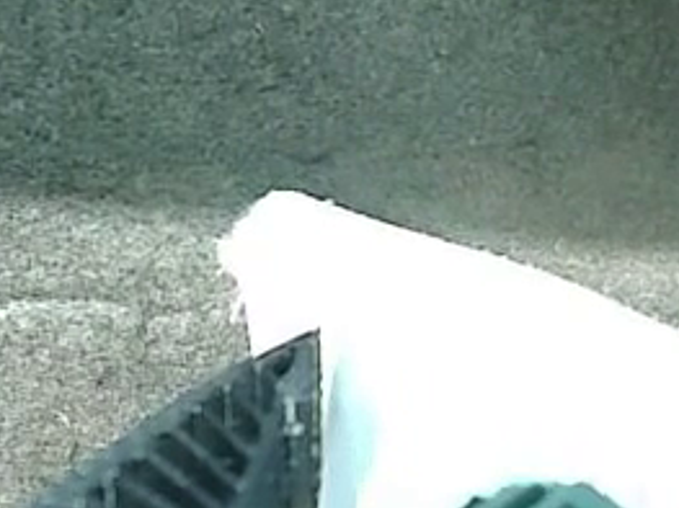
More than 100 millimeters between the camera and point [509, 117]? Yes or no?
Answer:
Yes
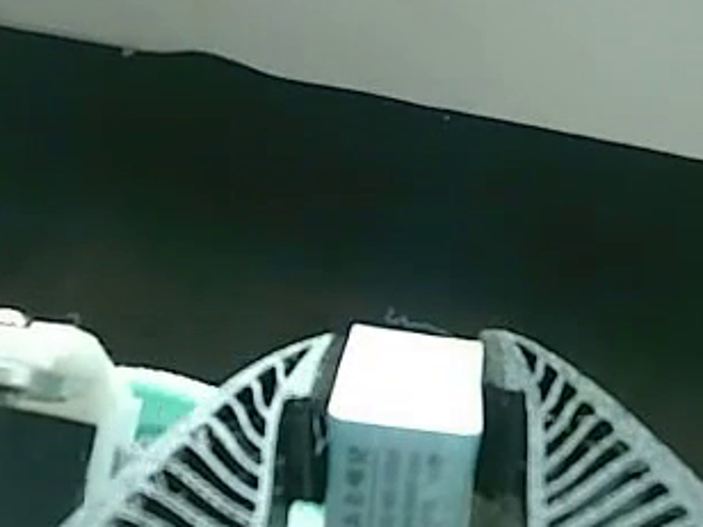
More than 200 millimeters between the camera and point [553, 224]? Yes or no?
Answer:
Yes
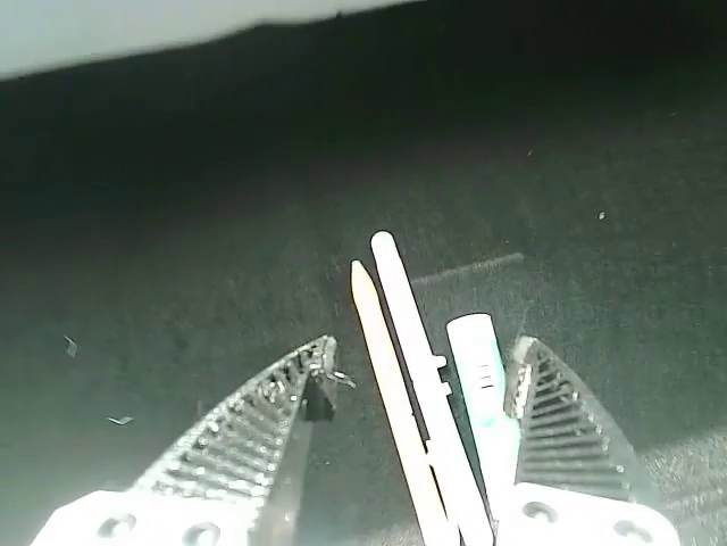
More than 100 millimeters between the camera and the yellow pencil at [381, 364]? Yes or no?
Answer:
Yes
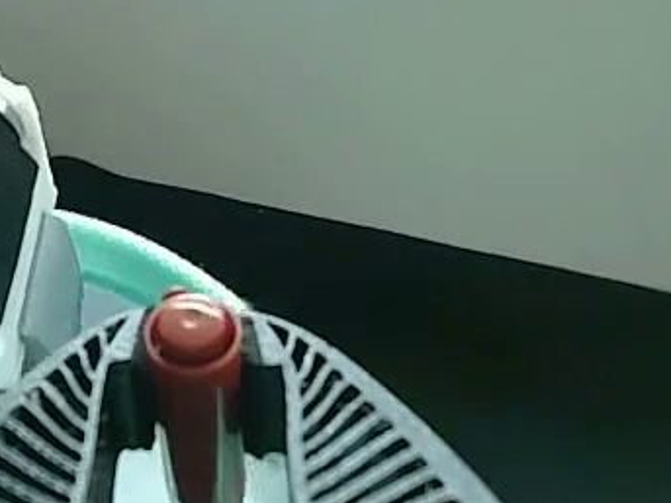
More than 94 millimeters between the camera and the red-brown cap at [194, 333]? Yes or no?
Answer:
Yes
